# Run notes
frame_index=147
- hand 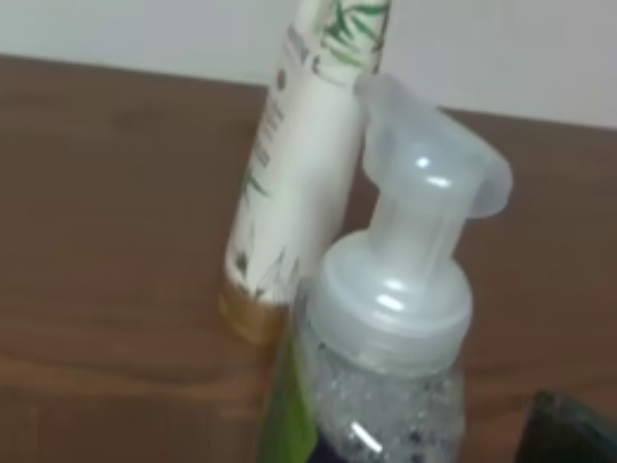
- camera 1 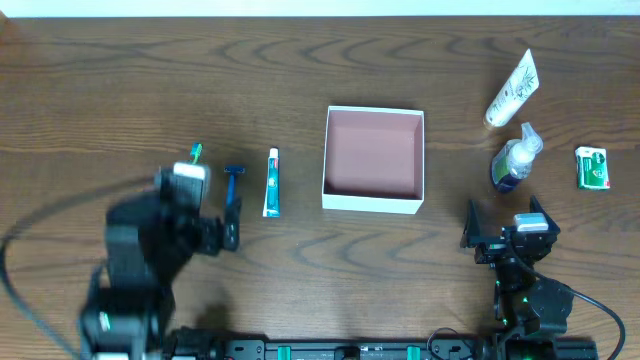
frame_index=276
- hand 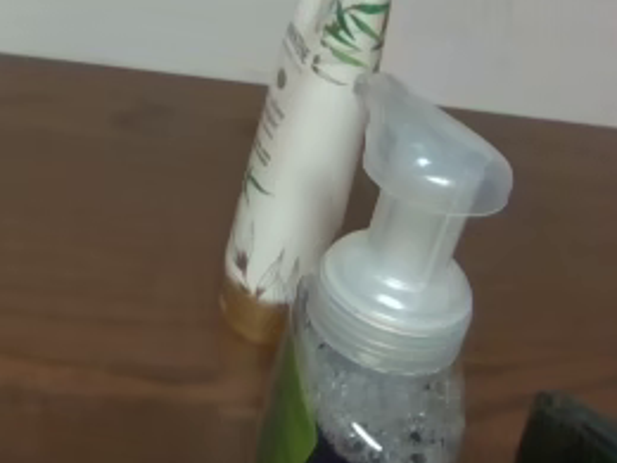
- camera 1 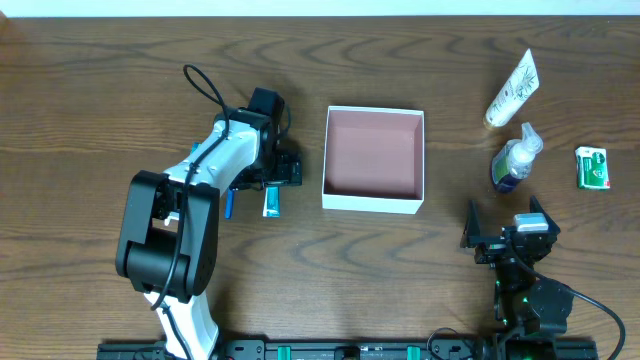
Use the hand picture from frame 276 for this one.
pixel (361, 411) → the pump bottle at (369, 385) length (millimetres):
7
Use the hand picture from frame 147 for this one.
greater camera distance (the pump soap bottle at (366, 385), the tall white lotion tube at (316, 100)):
tall white lotion tube
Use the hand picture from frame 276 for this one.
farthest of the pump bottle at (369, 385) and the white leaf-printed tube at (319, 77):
white leaf-printed tube
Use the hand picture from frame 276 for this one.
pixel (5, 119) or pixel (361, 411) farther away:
pixel (5, 119)
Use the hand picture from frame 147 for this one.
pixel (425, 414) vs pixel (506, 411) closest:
pixel (425, 414)
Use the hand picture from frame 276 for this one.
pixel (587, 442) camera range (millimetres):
92
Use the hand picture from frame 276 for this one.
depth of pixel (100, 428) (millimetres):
304
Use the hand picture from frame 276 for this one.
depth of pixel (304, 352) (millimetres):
219
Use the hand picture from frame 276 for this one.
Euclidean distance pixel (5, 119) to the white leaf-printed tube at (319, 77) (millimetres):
276
